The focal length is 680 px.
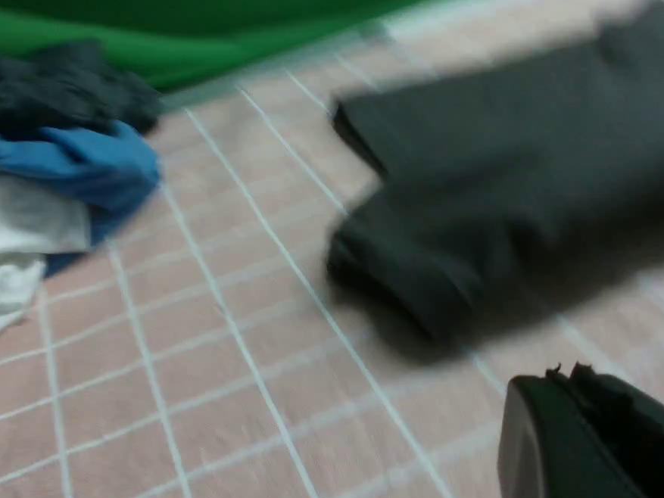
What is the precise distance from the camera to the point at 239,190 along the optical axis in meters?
0.470

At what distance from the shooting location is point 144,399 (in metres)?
0.332

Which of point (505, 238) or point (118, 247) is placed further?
point (118, 247)

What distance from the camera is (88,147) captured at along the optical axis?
1.359 feet

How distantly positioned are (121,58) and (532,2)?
1.255 ft

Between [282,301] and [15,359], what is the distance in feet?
0.485

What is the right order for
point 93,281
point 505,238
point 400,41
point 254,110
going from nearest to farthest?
point 505,238 → point 93,281 → point 254,110 → point 400,41

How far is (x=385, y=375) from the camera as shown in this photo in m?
0.325

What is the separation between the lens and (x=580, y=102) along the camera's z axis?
465 millimetres

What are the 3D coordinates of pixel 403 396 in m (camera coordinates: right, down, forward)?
(0.033, 0.068, 0.315)

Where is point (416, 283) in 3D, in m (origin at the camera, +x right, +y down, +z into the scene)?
(0.039, 0.016, 0.323)

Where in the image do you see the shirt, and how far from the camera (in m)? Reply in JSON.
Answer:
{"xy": [537, 165], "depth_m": 0.362}

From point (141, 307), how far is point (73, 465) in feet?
0.343

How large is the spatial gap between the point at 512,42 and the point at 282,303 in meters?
0.351

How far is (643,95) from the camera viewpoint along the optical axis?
0.447 metres

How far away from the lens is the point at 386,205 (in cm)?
38.1

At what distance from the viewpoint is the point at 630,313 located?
337 mm

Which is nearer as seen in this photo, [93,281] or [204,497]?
[204,497]
